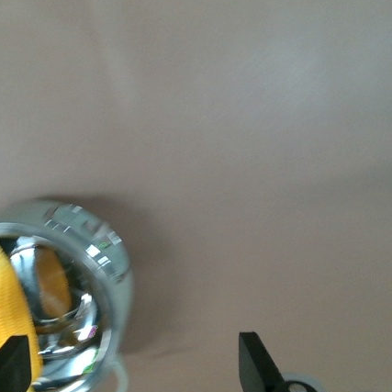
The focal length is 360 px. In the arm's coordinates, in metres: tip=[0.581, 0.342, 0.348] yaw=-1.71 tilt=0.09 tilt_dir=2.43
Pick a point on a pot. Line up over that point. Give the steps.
Pot: pixel (113, 262)
Spot straight below the gripper: (161, 203)
Error right in the picture ≈ -0.053 m
Error up in the picture ≈ -0.052 m
Picture right, in the arm's axes = (cos(yaw), sin(yaw)) = (cos(-1.71), sin(-1.71)) = (-0.139, -0.990)
Picture up, in the arm's axes = (-sin(yaw), cos(yaw)) = (0.990, -0.139)
Move = error right × picture right + error up × picture up = -0.053 × (-0.139, -0.990) + (-0.052) × (0.990, -0.139) = (-0.044, 0.060) m
New position = tip + move = (0.581, 0.342) + (-0.044, 0.060) = (0.537, 0.402) m
Distance to move = √((-0.044)² + 0.060²) = 0.074 m
Lined up before the move (within 0.02 m)? 0.074 ≥ 0.02, so no
